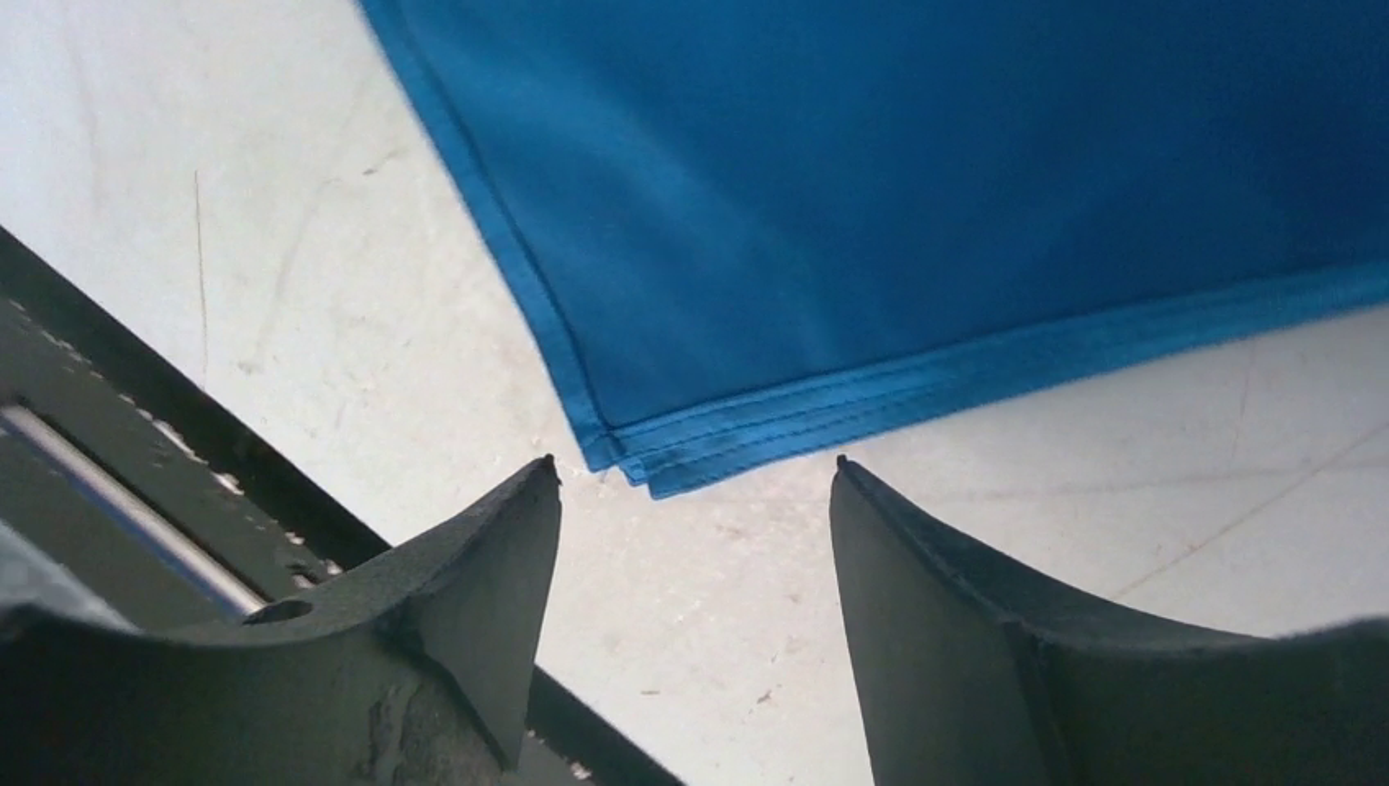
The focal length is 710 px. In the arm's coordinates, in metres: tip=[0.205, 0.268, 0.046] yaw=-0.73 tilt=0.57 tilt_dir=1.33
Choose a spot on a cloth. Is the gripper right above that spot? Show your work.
Cloth: at (855, 216)
Spot straight below the gripper: (735, 407)
Gap right in the image ≈ 0.027 m
Gap up in the image ≈ 0.050 m
Image right, in the arm's axes = (cos(yaw), sin(yaw)) = (cos(-0.73), sin(-0.73)) = (0.745, -0.667)
Image up, in the arm's axes = (-sin(yaw), cos(yaw)) = (0.667, 0.745)
Move = gap right * image right + gap up * image up = 0.027 * (0.745, -0.667) + 0.050 * (0.667, 0.745) = (0.053, 0.019) m
Target = tip + move = (0.205, 0.268) + (0.053, 0.019) = (0.258, 0.287) m
Length of the move = sqrt(0.053^2 + 0.019^2) = 0.056 m
Lined up (within 0.02 m)? 0.056 >= 0.02, so no
